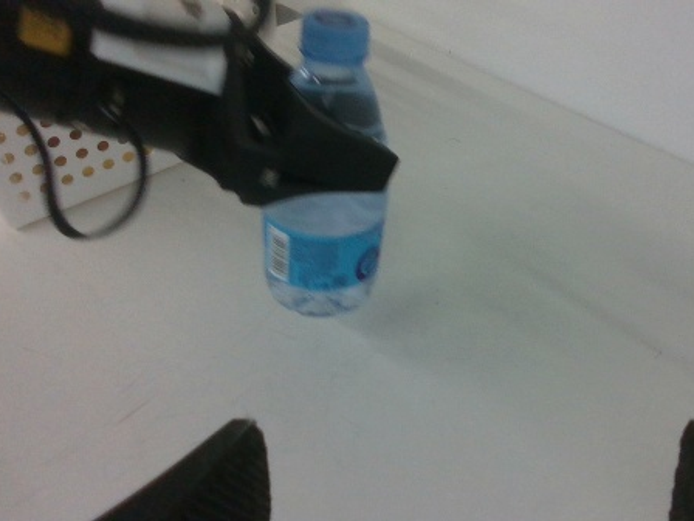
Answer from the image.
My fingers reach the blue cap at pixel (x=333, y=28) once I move 5 cm left, 7 cm up and 22 cm forward.
